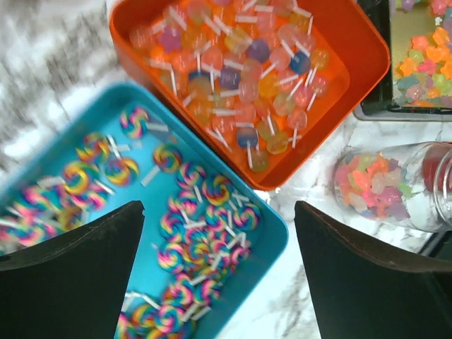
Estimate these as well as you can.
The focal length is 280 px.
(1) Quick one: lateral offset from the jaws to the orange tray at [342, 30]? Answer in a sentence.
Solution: To line the gripper up with the orange tray at [342, 30], it needs to move 12.4 cm to the right.
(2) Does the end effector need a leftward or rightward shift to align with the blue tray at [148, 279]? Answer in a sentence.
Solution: Relative to the gripper, the blue tray at [148, 279] is on the left.
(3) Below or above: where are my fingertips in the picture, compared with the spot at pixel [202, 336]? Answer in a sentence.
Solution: The fingertips appear above the spot at pixel [202, 336] in the picture.
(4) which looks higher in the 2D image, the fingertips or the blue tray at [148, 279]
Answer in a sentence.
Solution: The fingertips are higher in the 2D image.
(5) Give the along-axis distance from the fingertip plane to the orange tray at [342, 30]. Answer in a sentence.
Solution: The fingertips would draw even with the orange tray at [342, 30] after a forward move of 21.0 cm.
